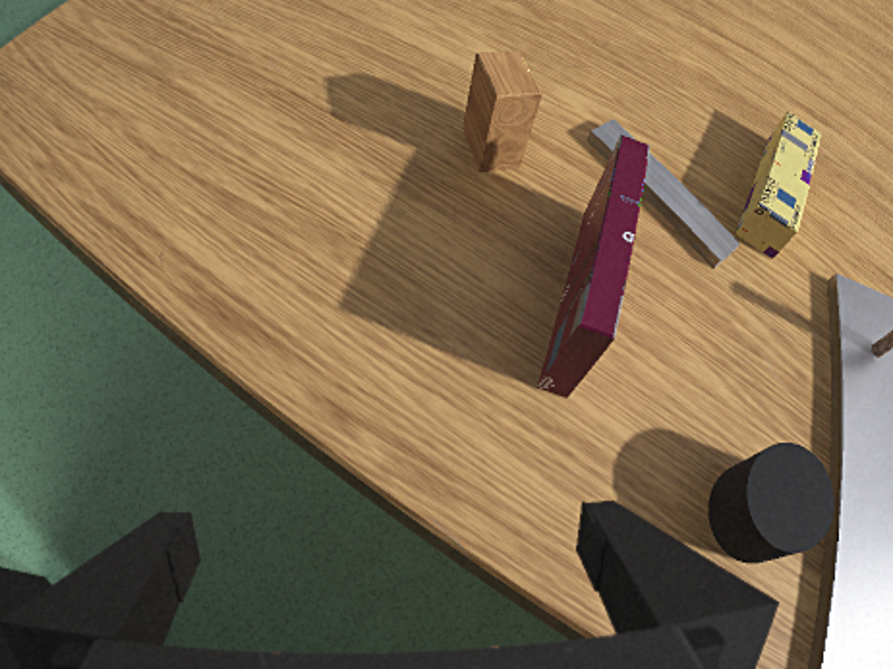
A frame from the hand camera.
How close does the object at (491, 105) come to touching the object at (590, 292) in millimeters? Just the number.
38
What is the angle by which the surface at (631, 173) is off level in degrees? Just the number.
0
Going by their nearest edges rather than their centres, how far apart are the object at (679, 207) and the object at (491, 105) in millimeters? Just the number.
43
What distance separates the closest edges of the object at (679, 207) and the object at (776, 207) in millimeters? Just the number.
10
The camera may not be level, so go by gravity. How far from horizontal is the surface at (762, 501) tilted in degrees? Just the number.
0
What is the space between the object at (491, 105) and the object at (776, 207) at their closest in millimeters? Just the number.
115
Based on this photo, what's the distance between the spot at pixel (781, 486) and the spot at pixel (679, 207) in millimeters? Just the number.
143
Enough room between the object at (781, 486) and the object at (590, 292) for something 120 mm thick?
no
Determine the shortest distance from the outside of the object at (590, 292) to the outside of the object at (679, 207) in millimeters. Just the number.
29
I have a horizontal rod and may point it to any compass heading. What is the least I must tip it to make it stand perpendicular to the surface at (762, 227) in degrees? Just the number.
0
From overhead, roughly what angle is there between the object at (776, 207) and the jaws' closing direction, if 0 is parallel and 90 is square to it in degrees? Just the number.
54
